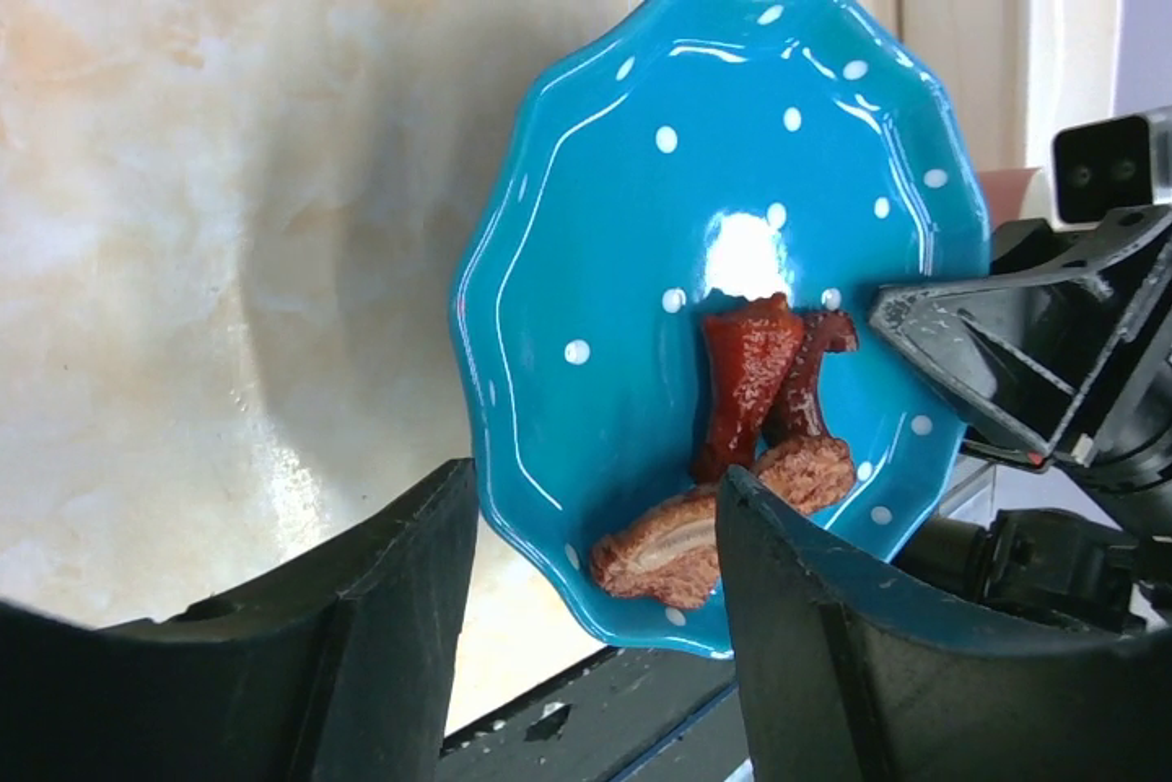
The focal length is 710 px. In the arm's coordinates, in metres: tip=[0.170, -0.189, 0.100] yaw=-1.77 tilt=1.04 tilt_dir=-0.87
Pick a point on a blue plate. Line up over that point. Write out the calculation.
Blue plate: at (734, 163)
Spot straight below the gripper: (491, 458)
Error right in the image ≈ 0.076 m
Error up in the image ≈ 0.079 m
Image right, in the arm's axes = (cos(yaw), sin(yaw)) = (cos(-1.77), sin(-1.77)) = (-0.198, -0.980)
Image up, in the arm's axes = (-sin(yaw), cos(yaw)) = (0.980, -0.198)
Move = error right × image right + error up × image up = 0.076 × (-0.198, -0.980) + 0.079 × (0.980, -0.198) = (0.062, -0.090) m
New position = tip + move = (0.170, -0.189) + (0.062, -0.090) = (0.232, -0.279) m
Distance to move = √(0.062² + (-0.090)²) = 0.109 m
Already lined up (within 0.02 m)? 0.109 ≥ 0.02, so no
